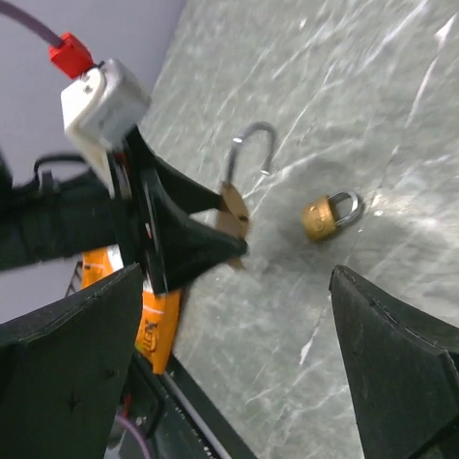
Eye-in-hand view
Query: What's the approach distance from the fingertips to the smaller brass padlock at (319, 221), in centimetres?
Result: 14.6 centimetres
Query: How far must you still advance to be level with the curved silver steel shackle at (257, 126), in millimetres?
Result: 304 millimetres
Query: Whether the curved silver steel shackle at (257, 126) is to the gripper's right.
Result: Yes
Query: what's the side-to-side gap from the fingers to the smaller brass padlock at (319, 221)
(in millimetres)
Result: Right 67 millimetres
